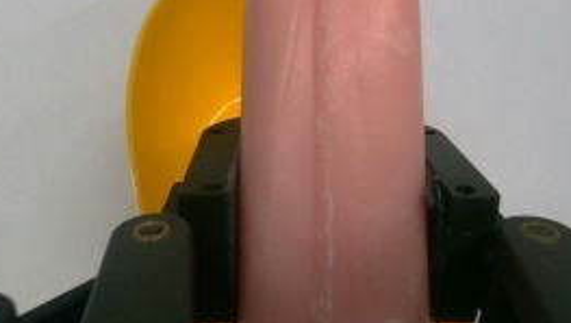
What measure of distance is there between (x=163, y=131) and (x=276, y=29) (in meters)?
0.068

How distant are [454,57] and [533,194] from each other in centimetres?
6.1

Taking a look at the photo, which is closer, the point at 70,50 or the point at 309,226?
the point at 309,226

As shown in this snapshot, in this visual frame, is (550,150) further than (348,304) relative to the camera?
Yes

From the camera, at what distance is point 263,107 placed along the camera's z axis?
6.9 cm

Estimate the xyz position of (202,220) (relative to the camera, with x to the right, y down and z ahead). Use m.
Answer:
(-0.013, 0.009, 0.072)

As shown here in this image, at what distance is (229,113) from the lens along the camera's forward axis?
14.5 cm

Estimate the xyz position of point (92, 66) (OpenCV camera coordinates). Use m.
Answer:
(-0.069, -0.034, 0.169)

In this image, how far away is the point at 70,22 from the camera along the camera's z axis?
172 mm

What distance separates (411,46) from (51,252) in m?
0.134

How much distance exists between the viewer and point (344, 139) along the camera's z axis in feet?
0.214

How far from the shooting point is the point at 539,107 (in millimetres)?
185

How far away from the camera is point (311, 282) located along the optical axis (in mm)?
64

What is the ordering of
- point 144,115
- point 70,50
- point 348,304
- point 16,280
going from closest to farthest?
point 348,304 < point 144,115 < point 16,280 < point 70,50

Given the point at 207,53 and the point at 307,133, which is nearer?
the point at 307,133

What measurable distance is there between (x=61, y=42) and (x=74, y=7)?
0.048ft

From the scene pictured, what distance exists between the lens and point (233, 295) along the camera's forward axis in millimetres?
73

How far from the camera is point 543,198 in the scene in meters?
0.176

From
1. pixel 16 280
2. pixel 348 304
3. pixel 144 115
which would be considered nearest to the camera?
pixel 348 304

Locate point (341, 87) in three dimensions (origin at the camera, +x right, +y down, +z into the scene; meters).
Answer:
(0.008, -0.010, 0.066)

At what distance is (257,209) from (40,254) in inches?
4.50

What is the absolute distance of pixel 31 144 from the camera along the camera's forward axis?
0.160 metres
